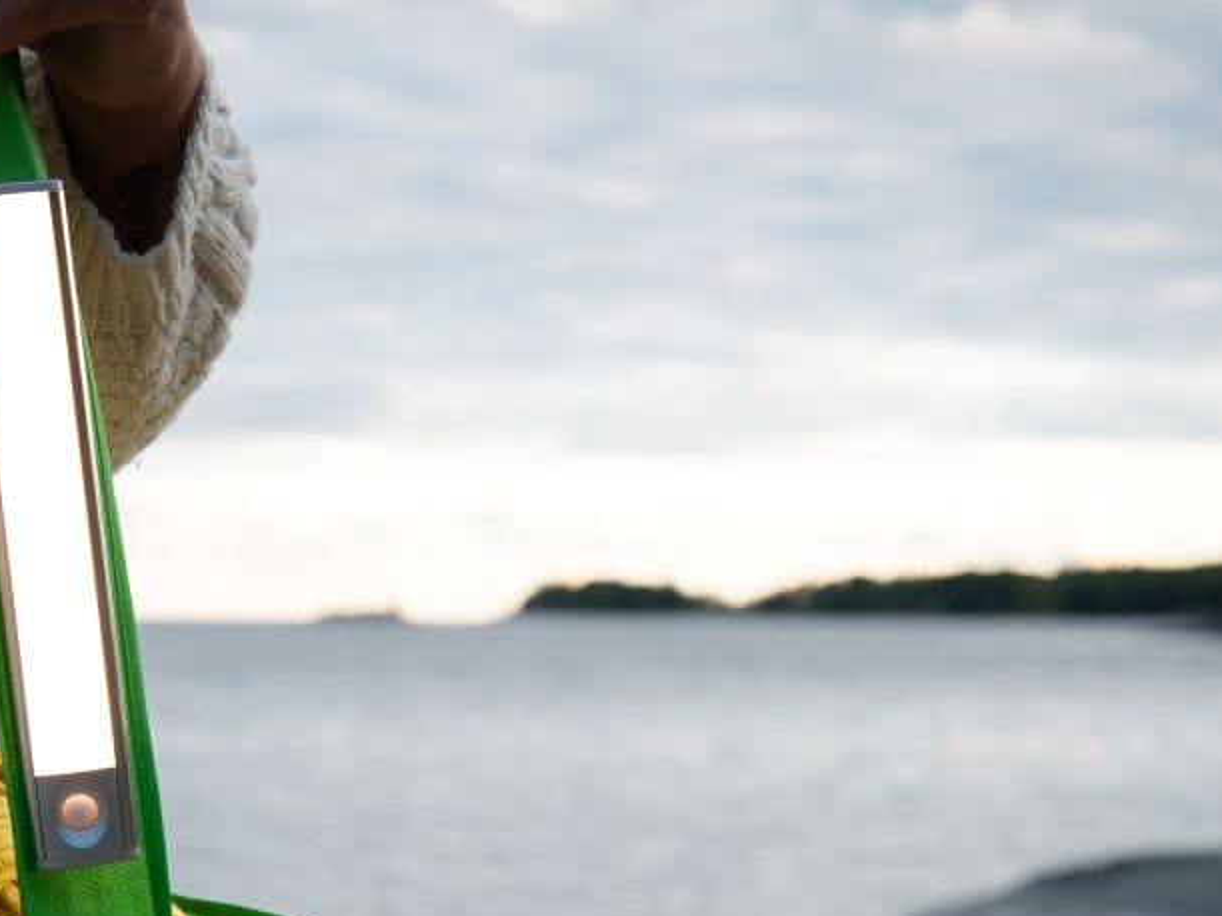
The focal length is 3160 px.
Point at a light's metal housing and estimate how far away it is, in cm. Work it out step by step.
Position in the image: (47, 519)
Endpoints: (5, 187), (91, 863)
Span in pixels = sqrt((91 - 5)^2 + (863 - 187)^2) = 681 px
Physical span ≈ 21.2 cm
Distance from the camera = focal length * physical span / span in pixels = 3160 * 21.2 / 681 = 98.4 cm
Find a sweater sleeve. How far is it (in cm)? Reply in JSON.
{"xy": [113, 295], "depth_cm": 113.9}
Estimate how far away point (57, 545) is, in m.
0.984
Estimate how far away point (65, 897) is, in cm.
97.9
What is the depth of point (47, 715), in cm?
97.9
